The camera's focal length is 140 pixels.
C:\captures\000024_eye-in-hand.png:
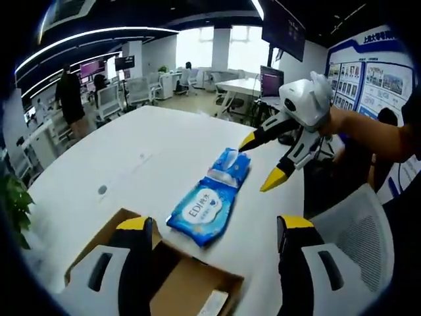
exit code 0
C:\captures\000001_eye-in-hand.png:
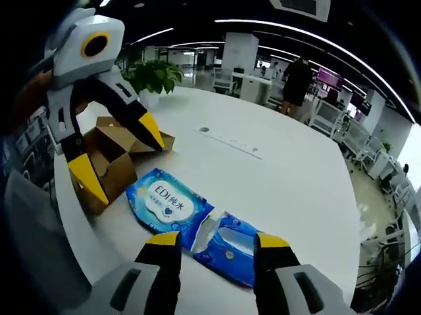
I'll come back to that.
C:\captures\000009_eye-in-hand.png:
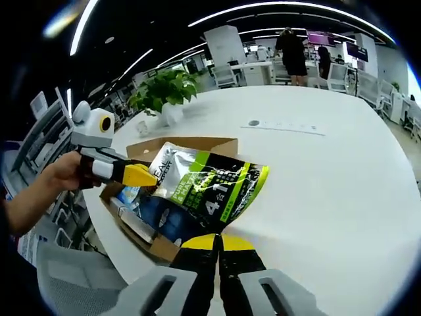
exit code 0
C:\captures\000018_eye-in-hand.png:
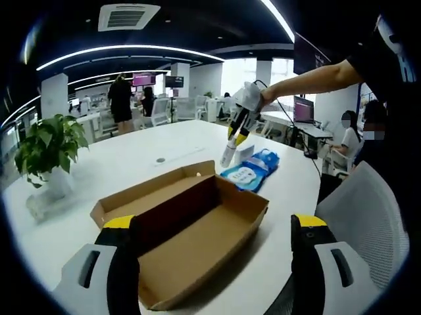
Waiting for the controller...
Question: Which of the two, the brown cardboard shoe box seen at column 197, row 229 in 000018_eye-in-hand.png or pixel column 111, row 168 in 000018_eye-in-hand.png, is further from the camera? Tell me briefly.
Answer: Pixel column 111, row 168 in 000018_eye-in-hand.png, by depth.

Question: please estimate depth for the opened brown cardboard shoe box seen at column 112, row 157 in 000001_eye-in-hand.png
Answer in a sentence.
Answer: It's 0.36 m away.

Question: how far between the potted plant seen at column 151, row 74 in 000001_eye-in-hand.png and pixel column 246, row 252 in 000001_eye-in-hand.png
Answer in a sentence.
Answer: It comes to 0.80 m.

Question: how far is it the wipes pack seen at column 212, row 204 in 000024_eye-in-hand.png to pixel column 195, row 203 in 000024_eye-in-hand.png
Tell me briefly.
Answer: Roughly 0.04 m.

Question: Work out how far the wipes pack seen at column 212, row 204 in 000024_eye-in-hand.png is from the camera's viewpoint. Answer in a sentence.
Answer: The wipes pack seen at column 212, row 204 in 000024_eye-in-hand.png sits about 0.32 m away.

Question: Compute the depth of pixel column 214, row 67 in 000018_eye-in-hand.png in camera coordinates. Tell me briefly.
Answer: Depth: 5.46 m.

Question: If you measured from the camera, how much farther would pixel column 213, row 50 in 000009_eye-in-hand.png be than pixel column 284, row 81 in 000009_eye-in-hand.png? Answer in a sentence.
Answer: My estimate is 1.57 m.

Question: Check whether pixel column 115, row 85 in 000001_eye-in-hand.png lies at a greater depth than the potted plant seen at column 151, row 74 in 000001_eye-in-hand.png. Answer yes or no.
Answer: No

